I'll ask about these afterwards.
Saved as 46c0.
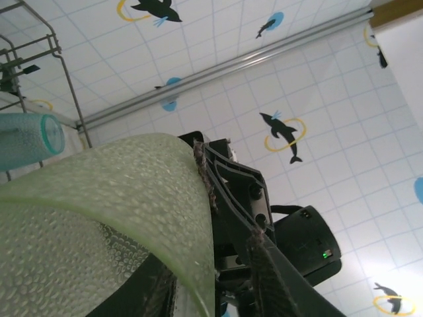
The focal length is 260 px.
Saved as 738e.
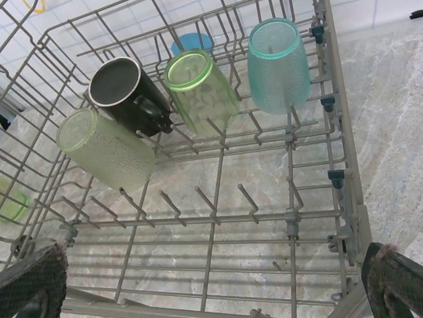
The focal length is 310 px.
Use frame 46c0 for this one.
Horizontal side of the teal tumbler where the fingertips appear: right
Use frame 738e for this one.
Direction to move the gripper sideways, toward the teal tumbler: right.
